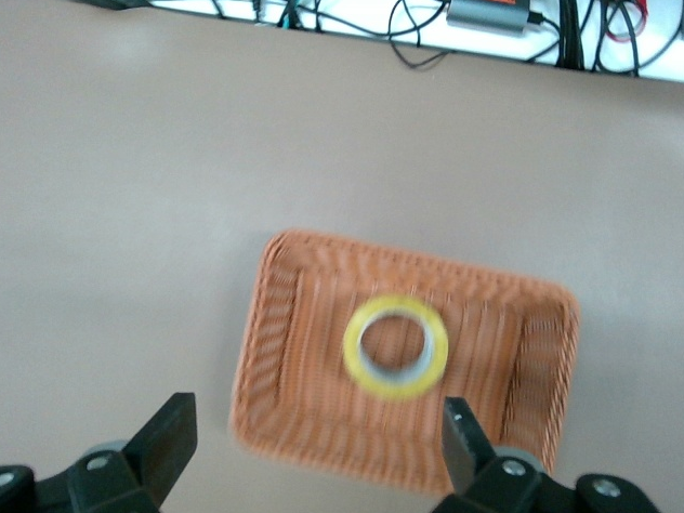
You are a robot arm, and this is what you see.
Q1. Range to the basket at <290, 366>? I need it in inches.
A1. It's roughly 19.9 in from the lens.

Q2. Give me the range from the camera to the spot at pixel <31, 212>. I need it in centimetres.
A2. I'd say 53.0 cm.

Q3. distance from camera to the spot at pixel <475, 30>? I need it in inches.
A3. Close to 20.2 in.

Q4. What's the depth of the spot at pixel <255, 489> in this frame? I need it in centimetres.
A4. Depth: 50.6 cm.

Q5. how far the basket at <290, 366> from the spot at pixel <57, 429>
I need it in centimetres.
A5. It's about 30.3 cm.

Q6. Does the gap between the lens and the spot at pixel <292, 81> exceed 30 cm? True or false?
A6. true

